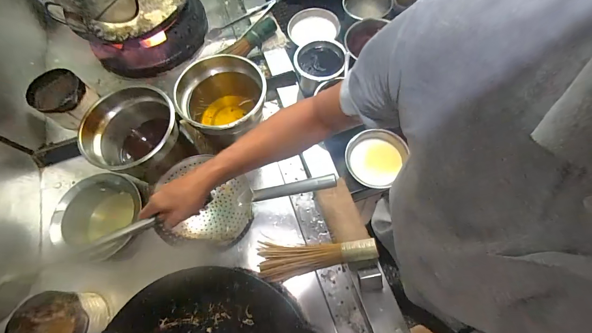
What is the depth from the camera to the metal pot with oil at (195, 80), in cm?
75.9
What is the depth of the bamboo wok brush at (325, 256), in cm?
68.1
